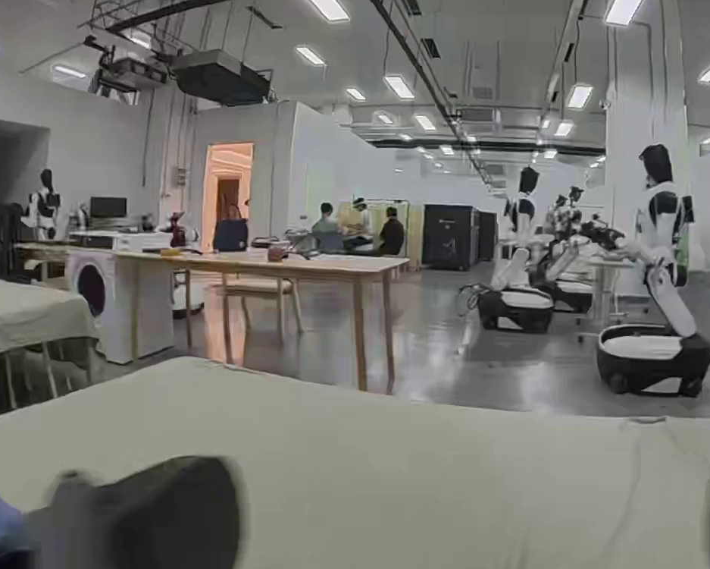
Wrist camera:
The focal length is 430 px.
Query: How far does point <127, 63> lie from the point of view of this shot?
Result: 6.24 meters
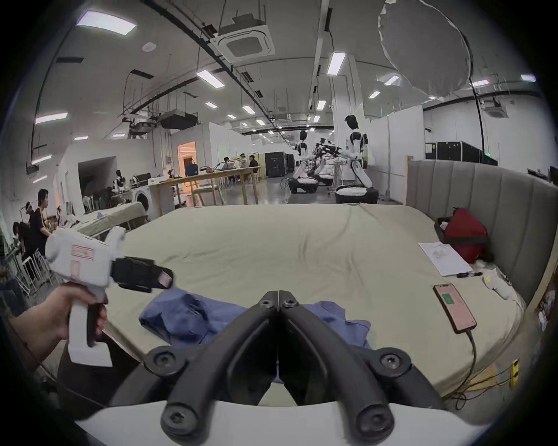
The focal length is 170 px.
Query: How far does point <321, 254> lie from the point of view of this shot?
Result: 0.52 meters
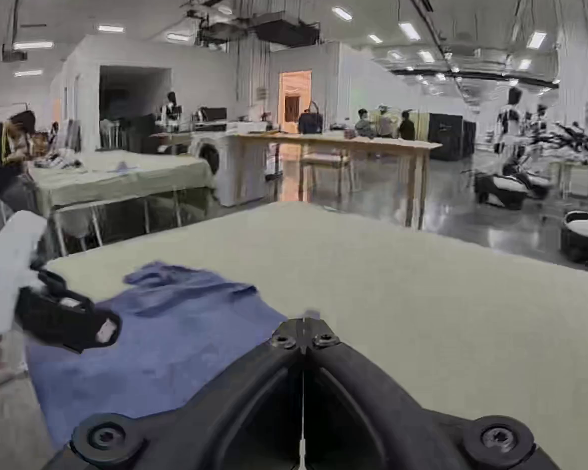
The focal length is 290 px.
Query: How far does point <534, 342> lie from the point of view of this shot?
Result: 0.42 meters
